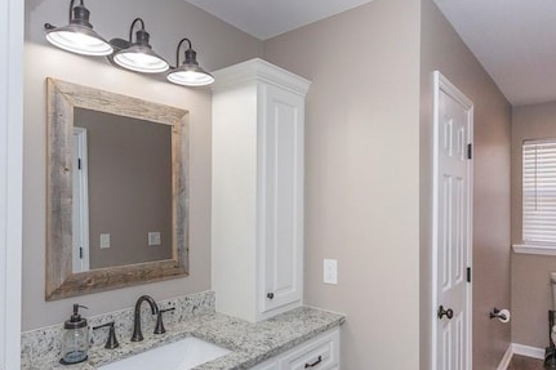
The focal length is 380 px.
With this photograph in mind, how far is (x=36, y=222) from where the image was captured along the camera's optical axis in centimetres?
139

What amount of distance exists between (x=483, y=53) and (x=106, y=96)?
91.5 inches

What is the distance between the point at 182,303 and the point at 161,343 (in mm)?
284

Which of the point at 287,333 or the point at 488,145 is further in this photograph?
the point at 488,145

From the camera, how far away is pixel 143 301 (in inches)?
65.7

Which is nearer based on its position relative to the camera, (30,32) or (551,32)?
(30,32)

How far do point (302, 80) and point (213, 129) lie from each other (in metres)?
0.55

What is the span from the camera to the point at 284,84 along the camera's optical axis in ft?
6.61

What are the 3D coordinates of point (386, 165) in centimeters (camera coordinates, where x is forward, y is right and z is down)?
(184, 52, -9)

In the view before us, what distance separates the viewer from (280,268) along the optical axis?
1976 mm

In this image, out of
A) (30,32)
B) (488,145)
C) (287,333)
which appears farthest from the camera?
(488,145)

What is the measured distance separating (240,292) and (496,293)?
2372 millimetres

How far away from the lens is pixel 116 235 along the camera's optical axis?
1.65 m

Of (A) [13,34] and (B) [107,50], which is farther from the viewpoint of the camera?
(B) [107,50]

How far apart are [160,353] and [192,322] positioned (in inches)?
10.4

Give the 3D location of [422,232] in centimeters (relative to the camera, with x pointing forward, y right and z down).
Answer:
(176, 67, 22)

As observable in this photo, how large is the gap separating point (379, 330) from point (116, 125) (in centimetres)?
154

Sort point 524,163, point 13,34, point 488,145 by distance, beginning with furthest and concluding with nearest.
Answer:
point 524,163
point 488,145
point 13,34

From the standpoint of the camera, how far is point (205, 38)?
206cm

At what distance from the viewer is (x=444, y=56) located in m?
2.08

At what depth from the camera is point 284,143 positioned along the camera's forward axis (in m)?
2.02

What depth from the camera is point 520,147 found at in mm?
3763

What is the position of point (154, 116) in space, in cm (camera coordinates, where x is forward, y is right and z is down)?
(179, -57, -31)
